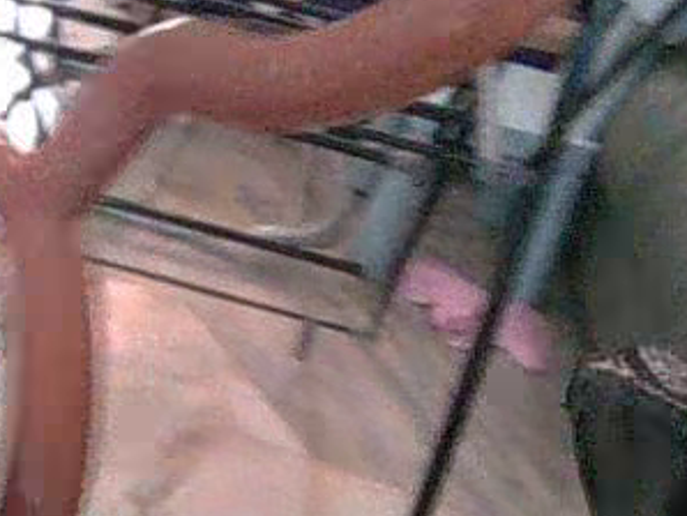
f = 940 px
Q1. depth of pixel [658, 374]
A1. 9.1 centimeters

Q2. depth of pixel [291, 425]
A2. 111.2 centimeters

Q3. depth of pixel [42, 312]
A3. 8.5 centimeters

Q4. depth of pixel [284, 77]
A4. 7.7 centimeters

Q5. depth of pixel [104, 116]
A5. 8.2 centimeters

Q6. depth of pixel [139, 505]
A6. 96.0 centimeters

